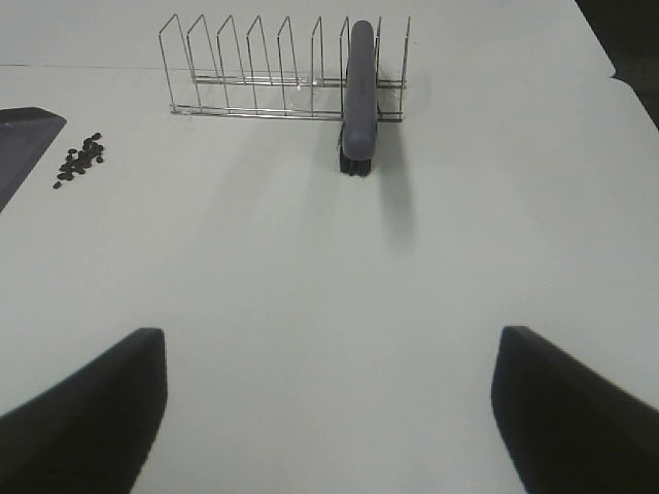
Q1. The brush located at [359, 93] width?
[A] 0.012 metres
[B] 0.031 metres
[C] 0.019 metres
A1. [B] 0.031 metres

Q2. Between the beans located at [81, 159] and the dustpan located at [21, 143], how far is it?
[A] 0.170 metres
[B] 0.090 metres
[C] 0.613 metres
[D] 0.323 metres
A2. [B] 0.090 metres

Q3. Where along the depth axis is the brush located at [359, 93], counting from the camera?
[A] 0.956 metres
[B] 0.503 metres
A3. [B] 0.503 metres

